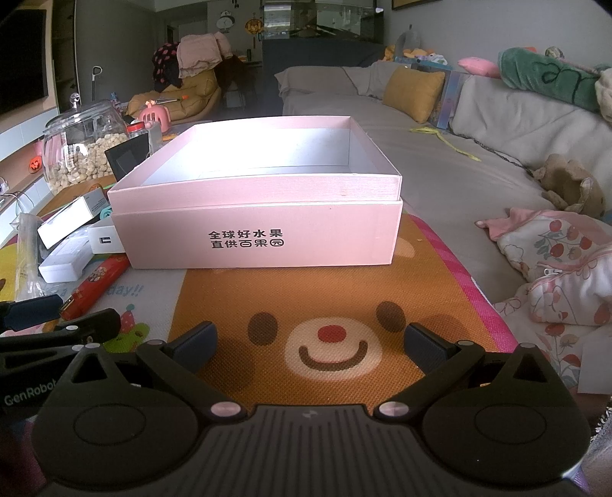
(1) How far does the pink box at (263,236) lie from the point of view of this shot? Use inches.
Solution: It's 7.2 inches away.
(2) Compute the depth of pixel (185,274) in camera coordinates. Use inches.
Solution: 7.6 inches from the camera.
(3) please estimate depth for pixel (178,259)
Use inches.
Solution: 7.6 inches.
(4) what is distance of pixel (549,198) to the camera
Use inches.
Solution: Around 17.8 inches.
